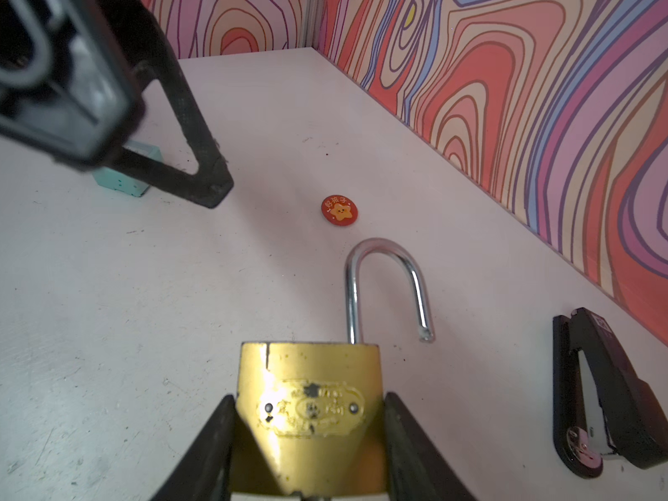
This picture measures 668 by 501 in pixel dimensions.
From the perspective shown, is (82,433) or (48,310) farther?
(48,310)

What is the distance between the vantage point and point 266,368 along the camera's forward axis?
0.282ft

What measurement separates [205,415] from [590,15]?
0.58 meters

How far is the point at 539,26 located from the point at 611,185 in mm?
219

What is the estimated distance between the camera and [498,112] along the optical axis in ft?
1.55

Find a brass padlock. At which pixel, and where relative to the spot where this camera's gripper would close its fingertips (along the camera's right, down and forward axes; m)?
[308, 376], offset (0.003, -0.014, -0.009)

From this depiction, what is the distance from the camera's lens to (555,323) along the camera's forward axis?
1.165 ft

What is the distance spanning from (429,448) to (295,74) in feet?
2.18

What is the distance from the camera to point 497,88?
464 millimetres

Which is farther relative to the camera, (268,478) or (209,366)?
(209,366)

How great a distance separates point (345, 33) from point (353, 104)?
0.687 feet

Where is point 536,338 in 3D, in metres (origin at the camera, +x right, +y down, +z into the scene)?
(0.225, 0.093, 0.341)

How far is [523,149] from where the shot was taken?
46.2cm

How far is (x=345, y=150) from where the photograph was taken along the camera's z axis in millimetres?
469

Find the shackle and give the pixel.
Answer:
[353,297]

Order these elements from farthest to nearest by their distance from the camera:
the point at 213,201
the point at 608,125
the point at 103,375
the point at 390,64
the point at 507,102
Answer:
1. the point at 390,64
2. the point at 507,102
3. the point at 608,125
4. the point at 103,375
5. the point at 213,201

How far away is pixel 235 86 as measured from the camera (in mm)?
513

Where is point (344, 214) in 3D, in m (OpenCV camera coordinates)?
(0.011, -0.044, 0.375)

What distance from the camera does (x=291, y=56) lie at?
639 mm
